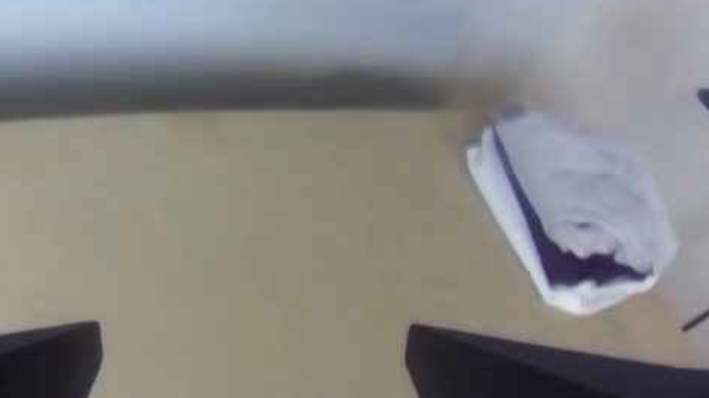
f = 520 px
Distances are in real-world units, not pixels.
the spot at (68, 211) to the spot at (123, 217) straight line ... 4 cm
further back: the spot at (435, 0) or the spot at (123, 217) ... The spot at (435, 0)
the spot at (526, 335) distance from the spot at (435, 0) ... 52 cm
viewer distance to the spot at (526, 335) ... 46 cm
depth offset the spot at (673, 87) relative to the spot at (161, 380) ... 68 cm
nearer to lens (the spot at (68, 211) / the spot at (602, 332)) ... The spot at (68, 211)
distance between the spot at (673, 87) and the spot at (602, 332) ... 69 cm
